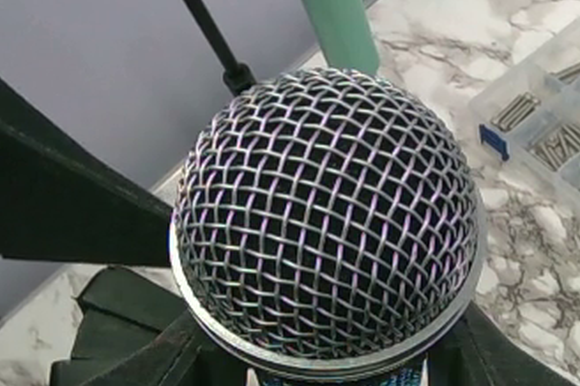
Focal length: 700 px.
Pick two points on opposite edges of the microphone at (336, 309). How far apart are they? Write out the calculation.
Real size ≈ 4.1 cm
Edge pixels: (244, 360), (483, 231)
Apparent size = √((483 − 244)² + (360 − 231)²) = 272 px
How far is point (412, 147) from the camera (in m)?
0.099
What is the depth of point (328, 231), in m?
0.093
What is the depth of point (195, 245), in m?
0.100
